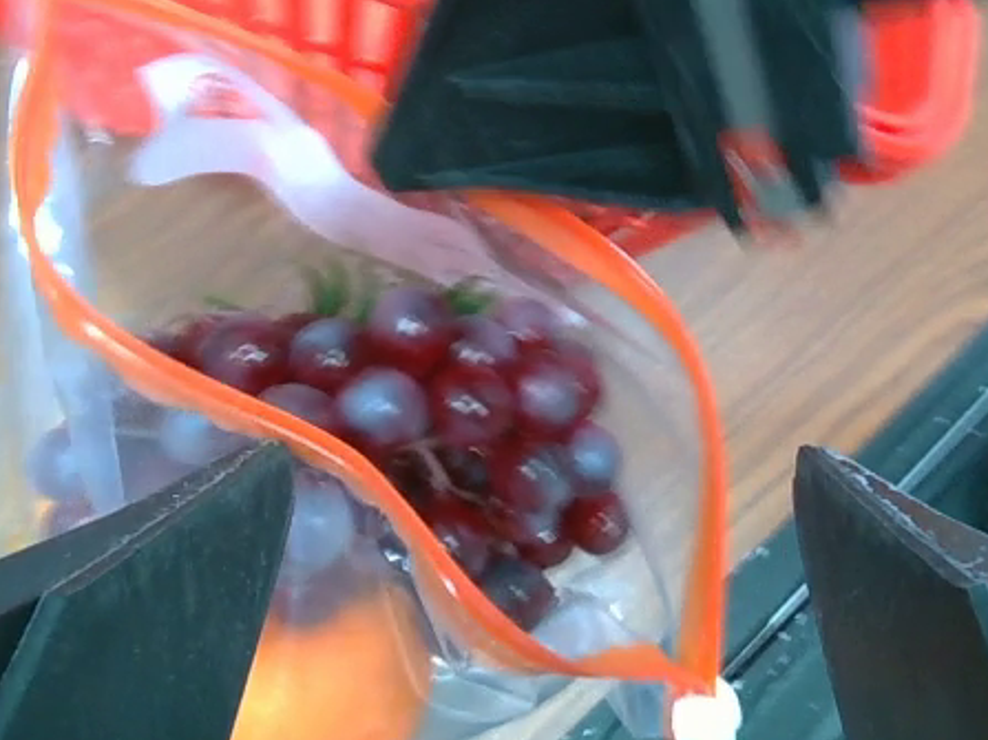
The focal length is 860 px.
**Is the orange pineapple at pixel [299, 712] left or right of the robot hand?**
Left for the orange pineapple at pixel [299, 712].

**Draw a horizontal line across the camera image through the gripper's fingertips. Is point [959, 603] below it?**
Yes.

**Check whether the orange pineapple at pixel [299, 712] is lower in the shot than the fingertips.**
Yes.

